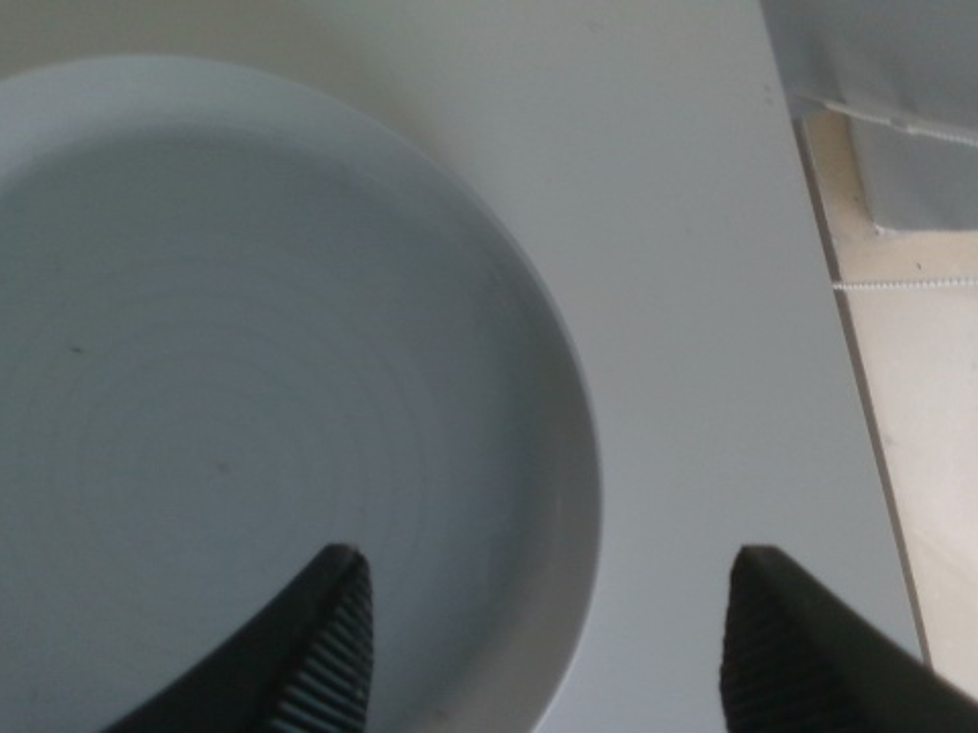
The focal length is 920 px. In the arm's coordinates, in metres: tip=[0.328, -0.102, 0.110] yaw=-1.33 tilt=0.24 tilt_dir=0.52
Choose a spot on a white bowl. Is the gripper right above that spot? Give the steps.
White bowl: pixel (159, 367)
Where the gripper would land: (559, 451)
Offset right in the image ≈ -0.092 m
Offset up in the image ≈ 0.019 m
Image right, in the arm's axes = (cos(yaw), sin(yaw)) = (cos(-1.33), sin(-1.33)) = (0.238, -0.971)
Image up, in the arm's axes = (-sin(yaw), cos(yaw)) = (0.971, 0.238)
Move = offset right · image right + offset up · image up = -0.092 · (0.238, -0.971) + 0.019 · (0.971, 0.238) = (-0.003, 0.094) m
Goal = tip + move = (0.328, -0.102) + (-0.003, 0.094) = (0.325, -0.008) m
Distance to move = √((-0.003)² + 0.094²) = 0.094 m
Lined up (within 0.02 m)? 0.094 ≥ 0.02, so no
